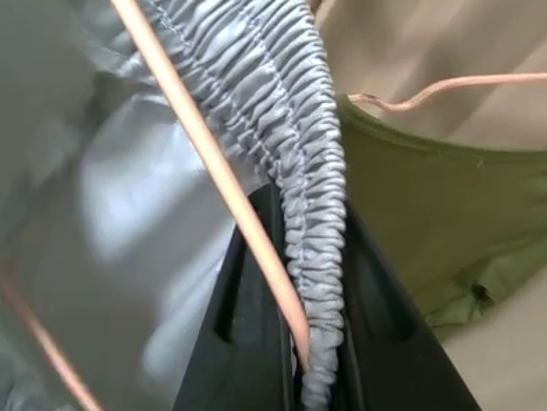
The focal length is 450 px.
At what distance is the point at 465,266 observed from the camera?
469 millimetres

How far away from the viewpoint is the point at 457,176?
382 millimetres

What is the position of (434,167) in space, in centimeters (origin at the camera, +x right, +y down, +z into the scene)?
(13.2, -3.1, 37.5)

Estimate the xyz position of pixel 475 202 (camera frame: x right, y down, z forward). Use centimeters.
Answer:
(17.8, -0.2, 40.2)

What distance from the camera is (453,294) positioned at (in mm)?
502

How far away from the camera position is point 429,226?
419 mm

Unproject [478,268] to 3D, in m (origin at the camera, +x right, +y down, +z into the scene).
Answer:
(0.212, 0.065, 0.471)

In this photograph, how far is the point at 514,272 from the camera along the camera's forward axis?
0.466m

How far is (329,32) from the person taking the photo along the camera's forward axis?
2.235 ft

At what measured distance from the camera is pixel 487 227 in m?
0.424

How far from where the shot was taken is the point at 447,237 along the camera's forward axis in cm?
42.9

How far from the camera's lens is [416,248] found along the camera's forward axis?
0.439 meters
